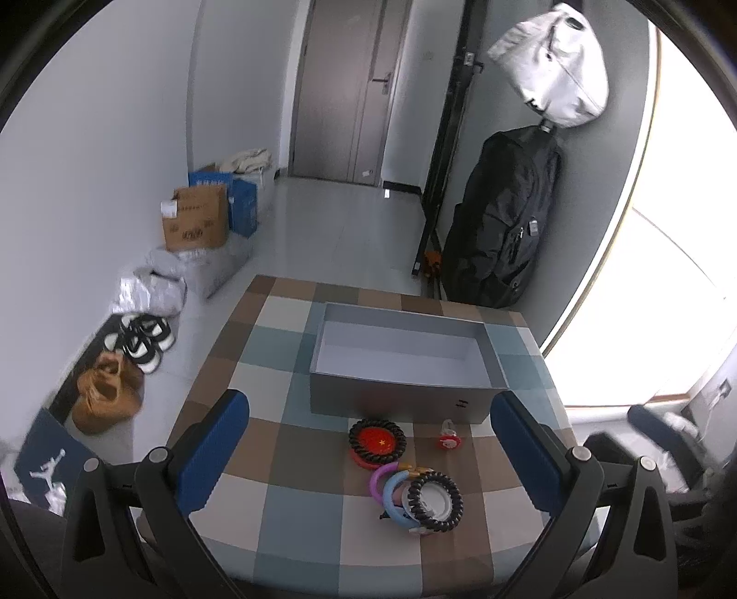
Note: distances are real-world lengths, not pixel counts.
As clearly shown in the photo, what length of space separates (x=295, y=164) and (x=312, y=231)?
1.239 meters

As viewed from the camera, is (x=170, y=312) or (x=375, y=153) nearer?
(x=170, y=312)

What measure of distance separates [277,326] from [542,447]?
32.0cm

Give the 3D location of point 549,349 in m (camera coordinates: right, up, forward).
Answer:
(0.382, -0.075, 0.508)

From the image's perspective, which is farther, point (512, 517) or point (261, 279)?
point (261, 279)

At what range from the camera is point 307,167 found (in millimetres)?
2287

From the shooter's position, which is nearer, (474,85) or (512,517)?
(512,517)

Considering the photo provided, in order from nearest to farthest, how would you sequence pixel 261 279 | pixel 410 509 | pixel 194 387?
pixel 410 509, pixel 194 387, pixel 261 279

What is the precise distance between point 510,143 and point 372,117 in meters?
2.022

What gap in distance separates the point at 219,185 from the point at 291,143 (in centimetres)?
153.3

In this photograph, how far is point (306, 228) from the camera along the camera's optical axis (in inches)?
60.25

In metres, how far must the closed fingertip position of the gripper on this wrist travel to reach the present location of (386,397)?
0.114

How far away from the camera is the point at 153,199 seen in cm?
81.9

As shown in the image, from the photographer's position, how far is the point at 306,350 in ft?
1.048

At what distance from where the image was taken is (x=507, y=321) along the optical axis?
419mm

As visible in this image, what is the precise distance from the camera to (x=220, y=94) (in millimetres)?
1007

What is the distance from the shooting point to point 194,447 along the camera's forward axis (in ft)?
0.215

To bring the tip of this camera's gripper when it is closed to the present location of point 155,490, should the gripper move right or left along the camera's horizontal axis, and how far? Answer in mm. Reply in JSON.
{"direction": "left", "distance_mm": 53}

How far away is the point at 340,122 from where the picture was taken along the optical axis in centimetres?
201.6

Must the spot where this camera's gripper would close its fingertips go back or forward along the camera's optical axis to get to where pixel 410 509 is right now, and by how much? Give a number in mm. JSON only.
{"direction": "forward", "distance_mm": 34}

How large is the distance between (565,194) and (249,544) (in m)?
0.705

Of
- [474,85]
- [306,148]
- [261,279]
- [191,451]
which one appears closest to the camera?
[191,451]

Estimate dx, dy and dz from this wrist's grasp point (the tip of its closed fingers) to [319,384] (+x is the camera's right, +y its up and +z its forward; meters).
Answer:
(-0.040, -0.024, 0.100)

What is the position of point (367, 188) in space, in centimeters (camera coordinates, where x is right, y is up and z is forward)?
(0.0, 110.9, 233.8)

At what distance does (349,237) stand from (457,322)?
1291 mm

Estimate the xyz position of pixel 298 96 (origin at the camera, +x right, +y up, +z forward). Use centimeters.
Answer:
(-59.4, 186.2, 184.8)

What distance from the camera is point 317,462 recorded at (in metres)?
0.220
